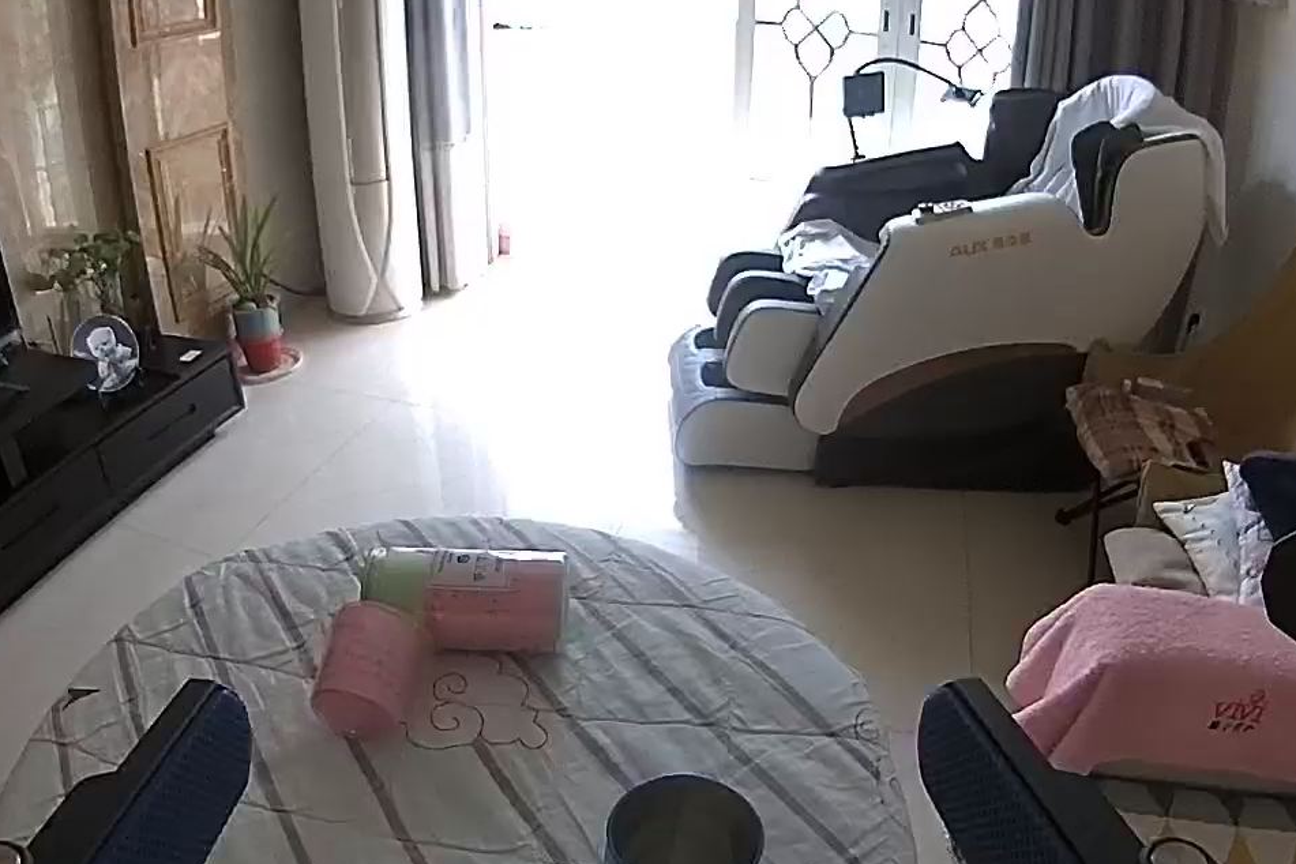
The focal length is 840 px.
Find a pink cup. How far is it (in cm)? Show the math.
Position in the image: (374, 654)
Opposite edges: (323, 657), (416, 686)
Size in pixels = sqrt((416 - 323)^2 + (686 - 657)^2) = 97 px
Real size: about 5.9 cm
Distance = focal length * real size / size in pixels = 840 * 5.9 / 97 = 51.1 cm
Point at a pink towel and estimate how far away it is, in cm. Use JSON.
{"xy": [1160, 679], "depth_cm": 69.9}
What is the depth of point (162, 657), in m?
0.536
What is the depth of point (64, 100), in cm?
180.6
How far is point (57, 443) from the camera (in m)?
1.707
